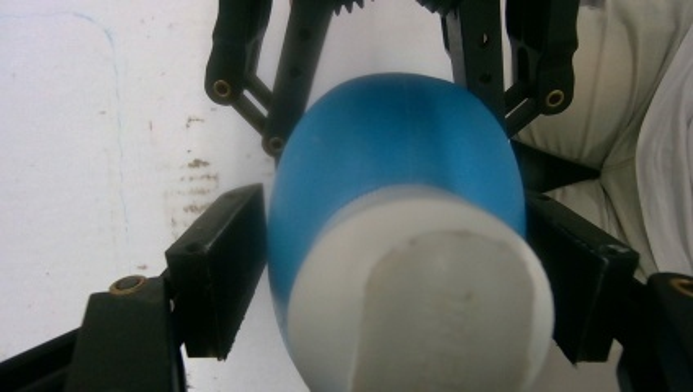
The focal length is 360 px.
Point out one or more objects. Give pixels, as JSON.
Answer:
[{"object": "white cap", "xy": [425, 301]}]

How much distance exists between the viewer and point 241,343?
11.14 inches

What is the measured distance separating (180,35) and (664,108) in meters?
0.448

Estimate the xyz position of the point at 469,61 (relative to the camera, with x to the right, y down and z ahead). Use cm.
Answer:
(3.4, -3.7, 9.6)

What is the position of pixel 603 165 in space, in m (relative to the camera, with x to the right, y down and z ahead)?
(0.304, -0.036, 0.417)

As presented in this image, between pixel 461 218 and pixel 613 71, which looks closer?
pixel 461 218

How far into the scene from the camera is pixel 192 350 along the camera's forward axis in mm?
76

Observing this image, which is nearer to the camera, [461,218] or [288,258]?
[461,218]

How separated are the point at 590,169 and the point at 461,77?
45.3 centimetres

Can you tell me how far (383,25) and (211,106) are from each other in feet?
0.472

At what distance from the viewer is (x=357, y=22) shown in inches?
10.40

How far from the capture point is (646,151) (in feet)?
1.155

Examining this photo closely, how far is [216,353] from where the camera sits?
0.253 feet

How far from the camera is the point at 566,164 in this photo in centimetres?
47.7

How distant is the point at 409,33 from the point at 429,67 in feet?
0.096

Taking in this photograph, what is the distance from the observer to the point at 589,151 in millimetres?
417

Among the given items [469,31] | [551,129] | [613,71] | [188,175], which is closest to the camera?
[469,31]

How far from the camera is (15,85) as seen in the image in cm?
27.5
